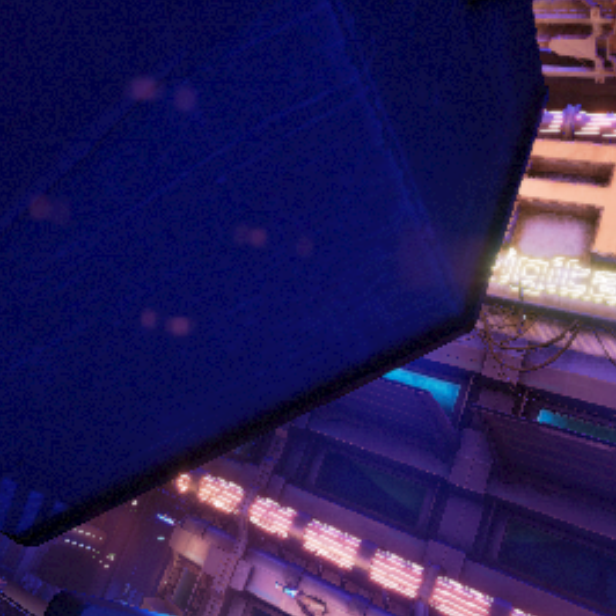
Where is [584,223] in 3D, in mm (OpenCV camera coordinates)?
(7171, -2407, 21504)

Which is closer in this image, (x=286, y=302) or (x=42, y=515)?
(x=286, y=302)

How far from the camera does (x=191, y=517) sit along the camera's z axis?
78.3 ft

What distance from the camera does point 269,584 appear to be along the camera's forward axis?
2109cm

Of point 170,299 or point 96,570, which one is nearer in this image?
point 170,299

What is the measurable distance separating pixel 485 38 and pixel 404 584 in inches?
629

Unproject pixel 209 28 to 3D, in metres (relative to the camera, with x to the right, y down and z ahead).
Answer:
(-0.32, -0.93, 2.35)

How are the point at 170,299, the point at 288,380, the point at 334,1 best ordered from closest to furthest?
1. the point at 334,1
2. the point at 170,299
3. the point at 288,380

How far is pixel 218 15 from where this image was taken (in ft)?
7.64

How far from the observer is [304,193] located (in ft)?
15.8

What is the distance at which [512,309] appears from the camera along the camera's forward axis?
21.8 m

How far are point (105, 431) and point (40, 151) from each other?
177 inches

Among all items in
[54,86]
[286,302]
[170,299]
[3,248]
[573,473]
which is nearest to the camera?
[54,86]

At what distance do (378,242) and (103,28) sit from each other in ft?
12.0

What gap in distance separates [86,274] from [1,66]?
2.77 metres

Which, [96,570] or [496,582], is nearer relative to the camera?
[496,582]

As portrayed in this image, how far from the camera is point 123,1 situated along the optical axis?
6.88 ft

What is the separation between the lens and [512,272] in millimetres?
21546

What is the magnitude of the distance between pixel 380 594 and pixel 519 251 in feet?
31.9

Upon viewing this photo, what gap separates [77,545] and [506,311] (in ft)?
126

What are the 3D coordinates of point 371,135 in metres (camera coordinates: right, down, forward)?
(0.37, -1.07, 4.62)

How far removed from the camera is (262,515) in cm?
2104

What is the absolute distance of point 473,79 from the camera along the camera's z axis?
19.4 feet
